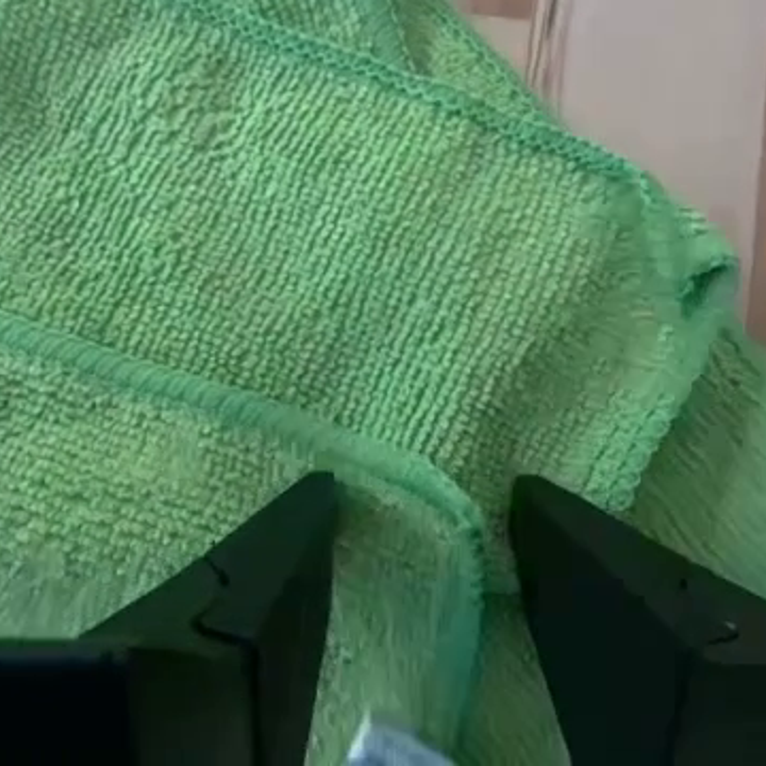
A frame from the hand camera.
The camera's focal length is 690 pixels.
- How distant is the folded hem near (x=411, y=479) from the gripper fingertips?
- 0.8 cm
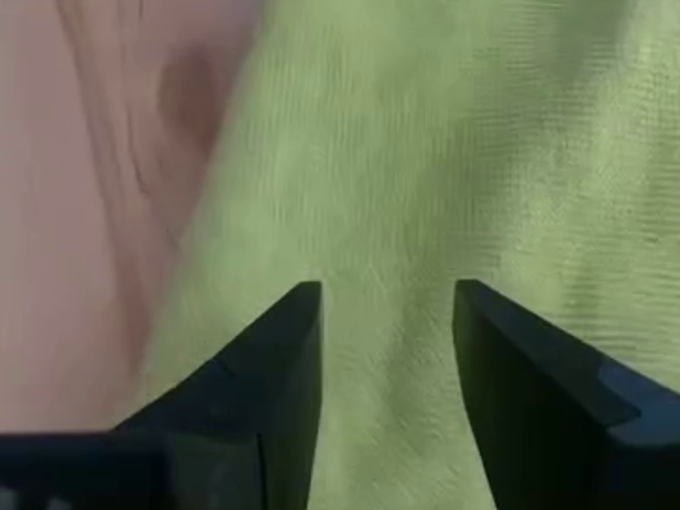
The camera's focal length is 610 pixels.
- How distant is the cloth near (x=572, y=145) from the gripper fingertips?
Options: 11.7 cm | 6.7 cm
- 6.7 cm
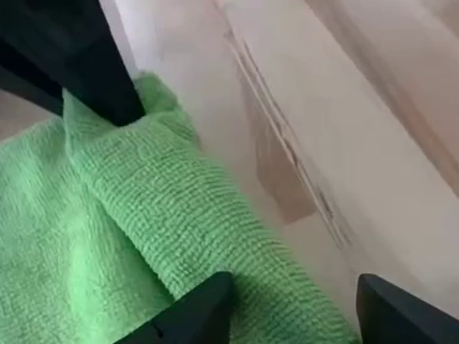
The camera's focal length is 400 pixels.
- How distant is the low roll near (x=181, y=209) from the gripper fingertips?
Options: 4.3 cm | 7.5 cm | 2.4 cm
- 4.3 cm
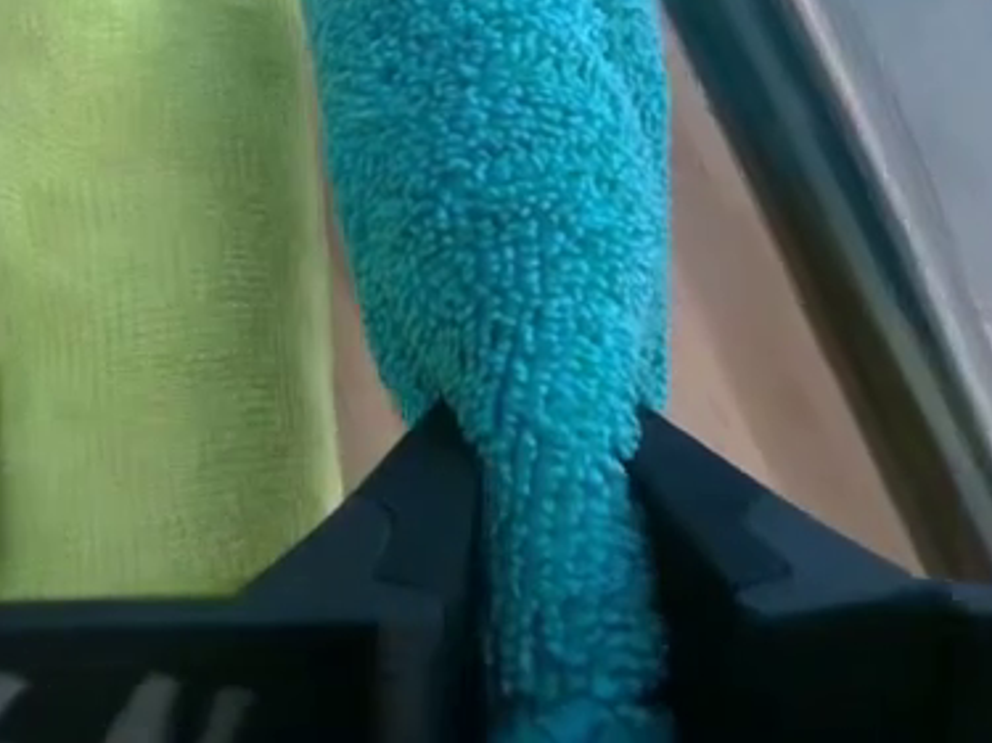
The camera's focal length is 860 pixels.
- How distant is the teal roll near (x=498, y=194) from the gripper fingertips?
Options: 10.3 cm | 3.5 cm | 6.0 cm | 17.8 cm
- 3.5 cm
